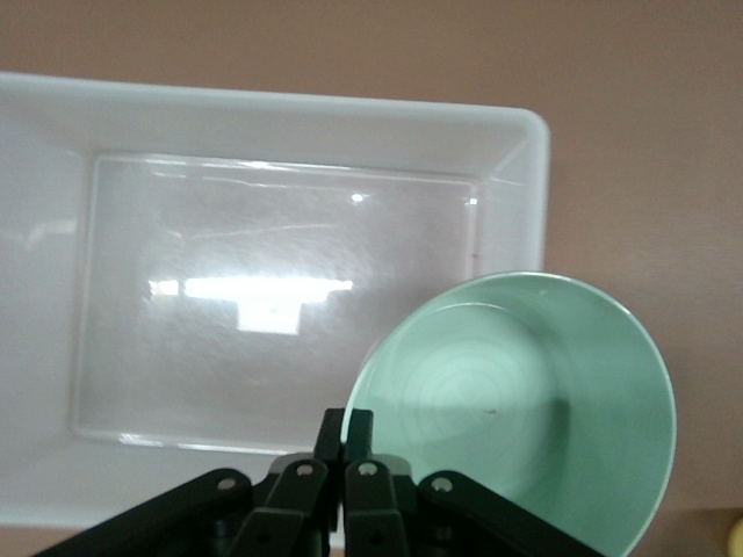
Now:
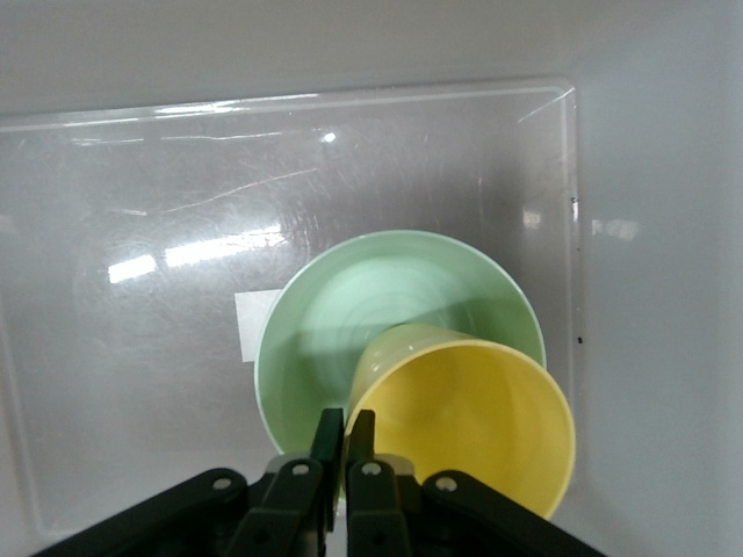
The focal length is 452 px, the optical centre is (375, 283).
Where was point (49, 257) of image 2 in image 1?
[124, 242]
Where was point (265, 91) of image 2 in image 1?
[284, 159]
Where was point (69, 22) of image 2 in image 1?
[182, 113]
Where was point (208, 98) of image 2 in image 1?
[248, 158]
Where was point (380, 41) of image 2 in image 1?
[354, 142]
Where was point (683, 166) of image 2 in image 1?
[518, 238]
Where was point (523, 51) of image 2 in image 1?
[444, 159]
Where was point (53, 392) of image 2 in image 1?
[104, 334]
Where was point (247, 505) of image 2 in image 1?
on the gripper
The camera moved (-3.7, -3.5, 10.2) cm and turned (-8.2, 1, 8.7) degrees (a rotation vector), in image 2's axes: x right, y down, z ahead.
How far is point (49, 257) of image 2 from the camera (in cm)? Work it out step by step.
Match in image 1: (124, 242)
Lens distortion: small
Corrected for the turn = (124, 242) rotated by (8.2, -1, -8.7) degrees = (101, 216)
Shift in x = 101 − 49 = 52 px
Pixels from centre = 101 − 375 = -274 px
Depth = (focal length × move right − pixels from centre × move ahead) ÷ shift = (452 × (-3.7) − (-274) × 10.2) ÷ 52 = (-1672.4 − (-2794.8)) ÷ 52 = 1122.4 ÷ 52 = 21.6 cm
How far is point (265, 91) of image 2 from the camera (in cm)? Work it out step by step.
Match in image 1: (284, 159)
Lens distortion: small
Corrected for the turn = (284, 159) rotated by (8.2, -1, -8.7) degrees = (247, 103)
Shift in x = 247 − 265 = -18 px
Pixels from centre = 247 − 375 = -128 px
Depth = (focal length × move right − pixels from centre × move ahead) ÷ shift = (452 × (-3.7) − (-128) × 10.2) ÷ (-18) = (-1672.4 − (-1305.6)) ÷ (-18) = -366.8 ÷ (-18) = 20.4 cm
